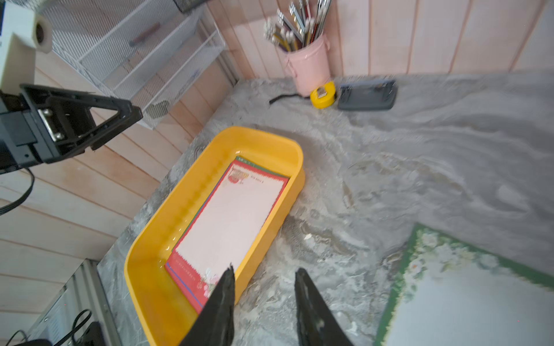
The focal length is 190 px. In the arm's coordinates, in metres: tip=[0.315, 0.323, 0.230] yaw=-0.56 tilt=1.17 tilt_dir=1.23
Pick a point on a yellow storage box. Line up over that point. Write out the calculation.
Yellow storage box: pixel (166, 312)
Going straight down, the gripper lands at: (343, 311)
Gap right in the picture ~ -0.267 m
Gap up in the picture ~ 0.001 m
Picture right, in the arm's axes = (cos(yaw), sin(yaw)) = (cos(-0.56), sin(-0.56)) = (0.847, -0.531)
Picture up, in the arm's axes = (-sin(yaw), cos(yaw)) = (0.531, 0.847)
Move = gap right * picture right + gap up * picture up = -0.267 * (0.847, -0.531) + 0.001 * (0.531, 0.847) = (-0.226, 0.143) m
Target = tip + move = (0.315, 0.323) + (-0.226, 0.143) = (0.089, 0.466) m
Distance to move = sqrt((-0.226)**2 + 0.143**2) = 0.267 m
Already lined up (within 0.02 m)? 0.267 >= 0.02, so no
